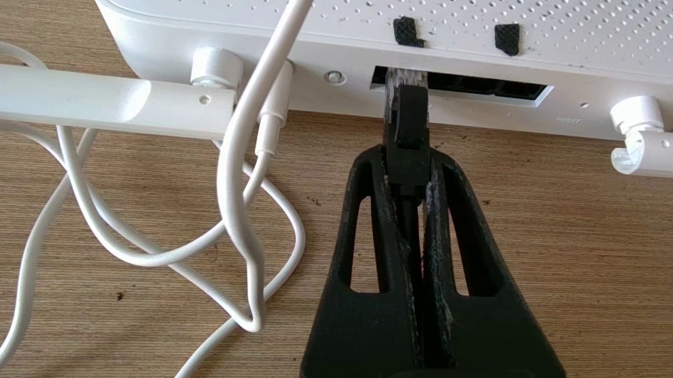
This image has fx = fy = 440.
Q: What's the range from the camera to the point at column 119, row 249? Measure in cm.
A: roughly 11.4 centimeters
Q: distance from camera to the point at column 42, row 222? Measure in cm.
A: roughly 12.4 centimeters
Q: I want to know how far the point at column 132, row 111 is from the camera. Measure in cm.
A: roughly 11.7 centimeters
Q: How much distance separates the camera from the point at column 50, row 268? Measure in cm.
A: roughly 12.4 centimeters
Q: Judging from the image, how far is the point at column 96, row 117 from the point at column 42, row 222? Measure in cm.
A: roughly 3.3 centimeters
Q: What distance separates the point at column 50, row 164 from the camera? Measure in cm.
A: roughly 13.4 centimeters
